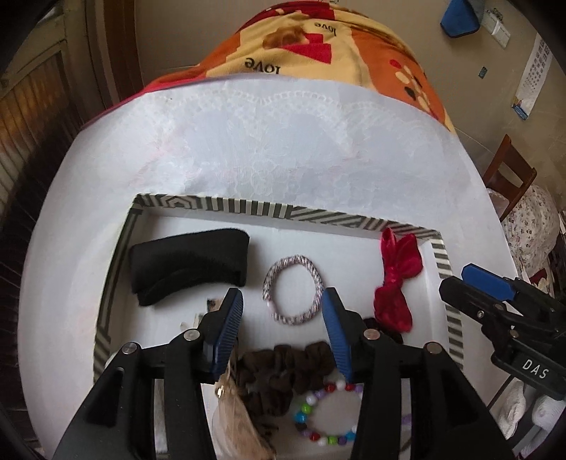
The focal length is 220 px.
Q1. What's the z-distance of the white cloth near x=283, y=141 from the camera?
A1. The camera is 22.5cm from the white cloth near x=283, y=141.

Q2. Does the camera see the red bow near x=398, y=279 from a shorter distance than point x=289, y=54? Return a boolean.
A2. True

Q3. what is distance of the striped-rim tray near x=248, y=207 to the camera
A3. It's about 18.7cm away.

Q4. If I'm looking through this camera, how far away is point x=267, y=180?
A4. Close to 21.6cm.

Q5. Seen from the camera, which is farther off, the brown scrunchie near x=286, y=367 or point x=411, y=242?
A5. Point x=411, y=242 is further.

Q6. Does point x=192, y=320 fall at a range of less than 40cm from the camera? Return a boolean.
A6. True

